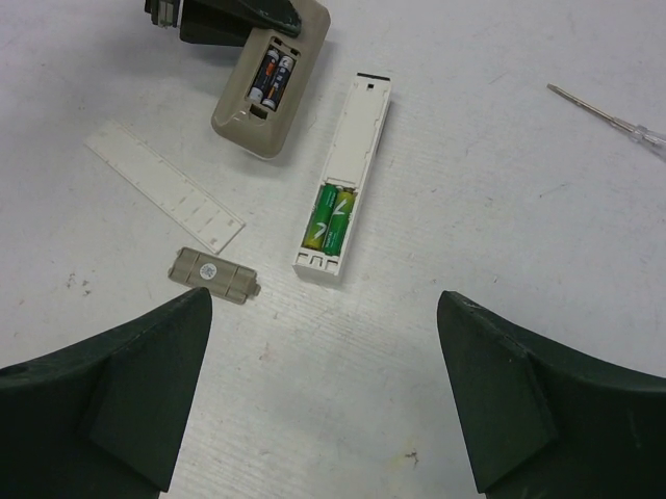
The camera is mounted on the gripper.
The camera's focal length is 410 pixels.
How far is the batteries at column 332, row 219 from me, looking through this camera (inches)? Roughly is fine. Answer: Around 10 in.
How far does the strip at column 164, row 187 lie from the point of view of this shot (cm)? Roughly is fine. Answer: Around 30 cm.
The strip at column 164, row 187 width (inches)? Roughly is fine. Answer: Around 1 in.
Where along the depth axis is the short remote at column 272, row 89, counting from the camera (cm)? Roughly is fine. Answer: Around 27 cm.
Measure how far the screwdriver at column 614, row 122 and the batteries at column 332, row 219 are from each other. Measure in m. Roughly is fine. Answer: Around 0.21 m.
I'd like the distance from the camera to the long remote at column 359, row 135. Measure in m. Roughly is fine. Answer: Around 0.27 m.
